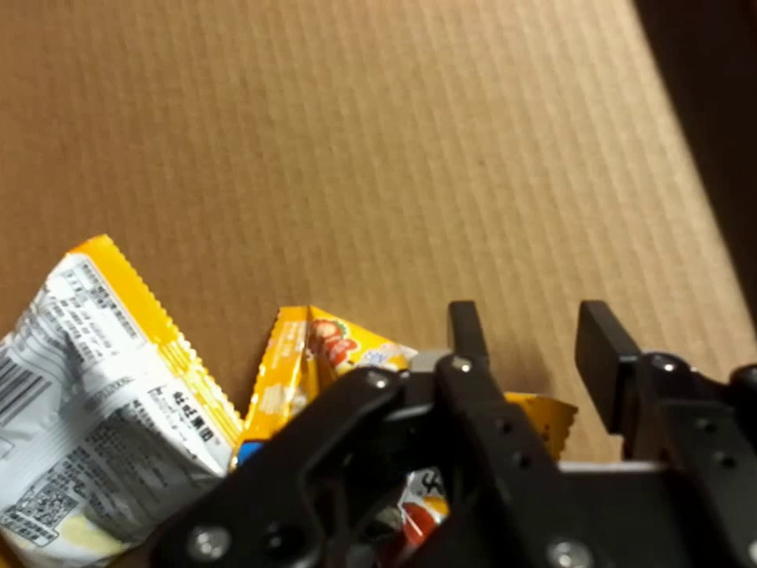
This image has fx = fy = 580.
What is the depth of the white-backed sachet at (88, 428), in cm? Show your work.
Real span: about 7.6 cm
Opposite edges: (11, 331), (161, 520)
Span in the image = sqrt((161 - 11)^2 + (520 - 331)^2) = 241 px
Depth = focal length * real span / span in the image = 580 * 7.6 / 241 = 18.3 cm
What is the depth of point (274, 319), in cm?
20.7
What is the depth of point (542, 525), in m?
0.07
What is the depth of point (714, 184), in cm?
19.3
